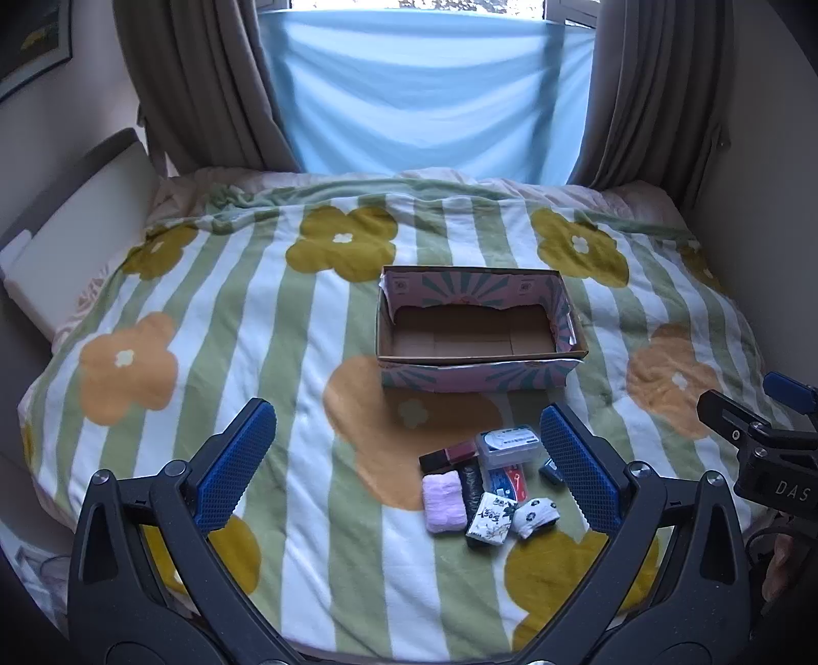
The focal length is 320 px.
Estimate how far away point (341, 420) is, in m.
0.450
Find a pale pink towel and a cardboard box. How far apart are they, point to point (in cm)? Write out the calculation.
Pale pink towel: at (444, 506), depth ≈ 34.6 cm
Cardboard box: at (453, 329), depth ≈ 56.3 cm
Difference in the image plane ≈ 22.1 cm
Depth difference = 56.3 - 34.6 = 21.7 cm
Distance = √(difference in the image plane² + depth difference²) = √(22.1² + 21.7²) = 31.0 cm
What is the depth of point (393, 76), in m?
0.822
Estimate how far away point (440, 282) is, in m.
0.542
